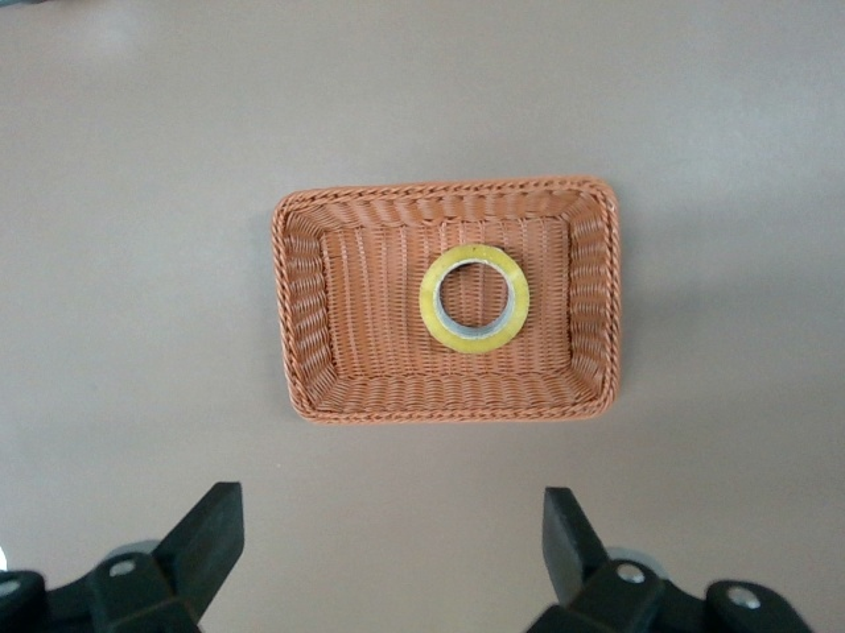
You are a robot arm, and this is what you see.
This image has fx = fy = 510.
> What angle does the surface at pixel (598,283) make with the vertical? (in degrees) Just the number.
22
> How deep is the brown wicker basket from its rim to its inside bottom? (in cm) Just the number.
6.0
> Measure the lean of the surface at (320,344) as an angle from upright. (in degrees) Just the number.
24
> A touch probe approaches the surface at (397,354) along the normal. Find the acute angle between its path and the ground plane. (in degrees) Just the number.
89
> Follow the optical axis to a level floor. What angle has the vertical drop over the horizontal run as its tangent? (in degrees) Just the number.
80
